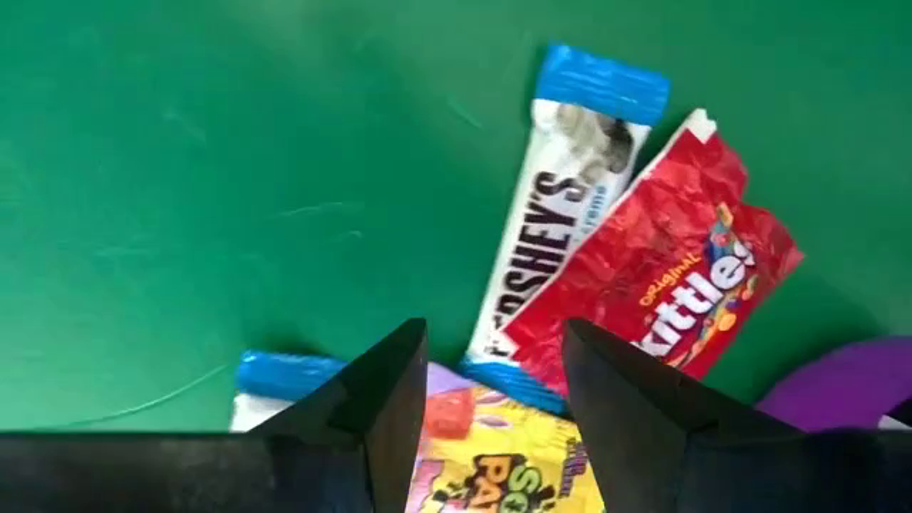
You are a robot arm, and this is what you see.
(1) After mirroring the image horizontally, which of the two has the larger x coordinate, the yellow packet at (493, 456) or the red packet at (657, 271)?
Options: the yellow packet | the red packet
Solution: the yellow packet
(2) If a cloth were dragged sideways across the view toward the right, which would be the final one it met, the yellow packet at (493, 456) or the red packet at (657, 271)?
Options: the red packet | the yellow packet
Solution: the red packet
